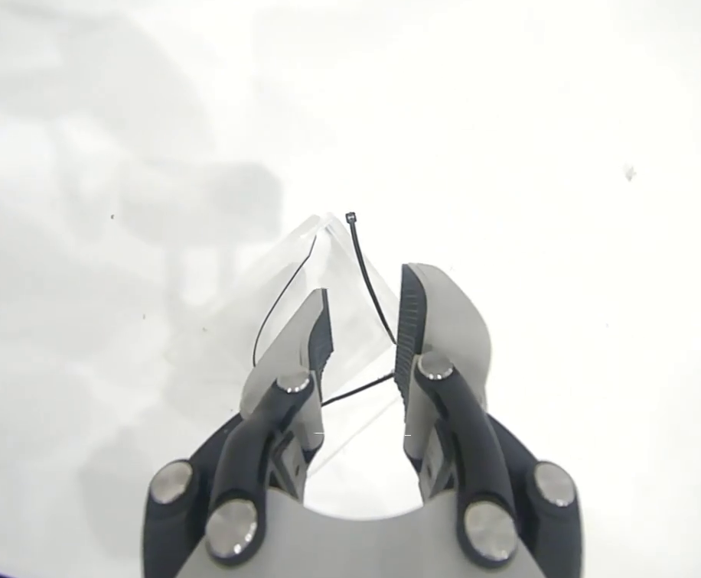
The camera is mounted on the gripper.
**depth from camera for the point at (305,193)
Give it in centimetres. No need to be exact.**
19 cm

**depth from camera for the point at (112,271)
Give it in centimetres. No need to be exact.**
17 cm

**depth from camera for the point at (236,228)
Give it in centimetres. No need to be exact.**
18 cm

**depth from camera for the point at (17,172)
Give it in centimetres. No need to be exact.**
16 cm

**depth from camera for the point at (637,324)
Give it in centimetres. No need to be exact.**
26 cm

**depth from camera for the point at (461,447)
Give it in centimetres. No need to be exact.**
7 cm

